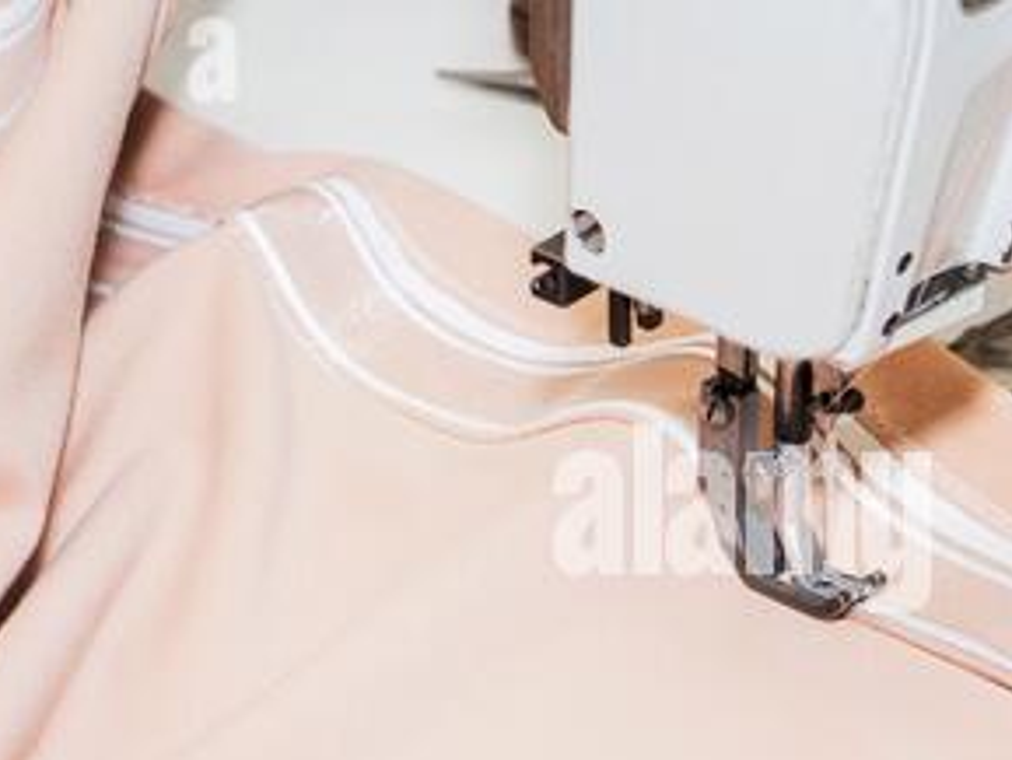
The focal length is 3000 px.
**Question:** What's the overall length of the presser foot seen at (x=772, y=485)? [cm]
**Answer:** Roughly 4.9 centimeters at its longest.

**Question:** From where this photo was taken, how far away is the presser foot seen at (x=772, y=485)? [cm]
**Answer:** Its depth is about 52.5 centimeters.

